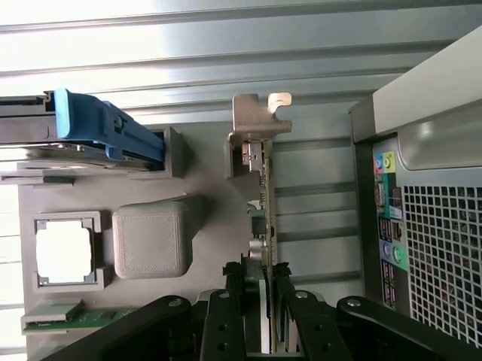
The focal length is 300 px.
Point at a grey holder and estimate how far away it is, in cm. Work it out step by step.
Position in the image: (154, 232)
Edges: (157, 201), (157, 277)
Size in the image = 277 − 201 = 76 px
Physical size ≈ 3.0 cm
Depth = focal length × physical size / size in the image = 300 × 3.0 / 76 = 11.8 cm
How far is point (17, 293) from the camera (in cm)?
25.9
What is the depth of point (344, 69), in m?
0.260
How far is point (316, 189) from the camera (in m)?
0.260
